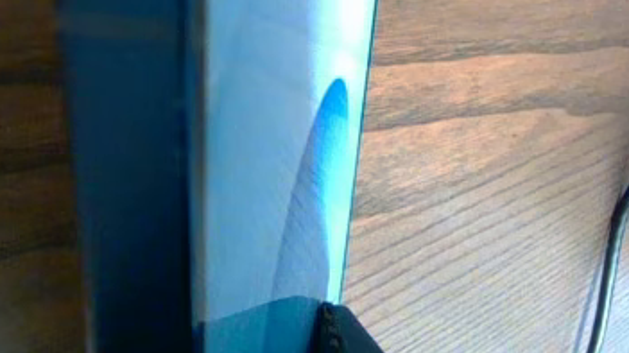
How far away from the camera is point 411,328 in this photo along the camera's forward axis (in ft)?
0.536

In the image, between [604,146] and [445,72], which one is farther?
[604,146]

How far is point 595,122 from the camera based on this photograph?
0.187 metres

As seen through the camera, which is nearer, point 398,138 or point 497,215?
point 398,138

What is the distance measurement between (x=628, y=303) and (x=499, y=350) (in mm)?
114

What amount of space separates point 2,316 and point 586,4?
15.1 cm

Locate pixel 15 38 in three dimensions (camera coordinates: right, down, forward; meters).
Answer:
(-0.036, -0.017, 0.066)

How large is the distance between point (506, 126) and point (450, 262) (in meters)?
0.039

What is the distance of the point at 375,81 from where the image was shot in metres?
0.113

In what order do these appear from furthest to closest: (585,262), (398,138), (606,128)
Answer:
(585,262) → (606,128) → (398,138)

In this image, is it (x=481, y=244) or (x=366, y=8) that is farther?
(x=481, y=244)

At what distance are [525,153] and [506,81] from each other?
0.030m

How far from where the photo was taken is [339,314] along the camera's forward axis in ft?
0.295

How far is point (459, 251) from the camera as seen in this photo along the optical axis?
16.4cm

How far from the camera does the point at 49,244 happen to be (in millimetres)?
81

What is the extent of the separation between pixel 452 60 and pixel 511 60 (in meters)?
0.023

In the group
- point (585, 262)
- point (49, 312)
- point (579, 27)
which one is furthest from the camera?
point (585, 262)

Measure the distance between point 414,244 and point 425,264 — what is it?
0.40 inches

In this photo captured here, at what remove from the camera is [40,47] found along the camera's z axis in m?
0.069

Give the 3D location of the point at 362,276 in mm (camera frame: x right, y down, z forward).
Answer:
(11, 23, 138)

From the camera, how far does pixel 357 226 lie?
0.421 feet

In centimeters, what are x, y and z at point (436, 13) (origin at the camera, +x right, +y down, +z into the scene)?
(2.4, -3.2, 11.7)

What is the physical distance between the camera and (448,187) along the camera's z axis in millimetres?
146
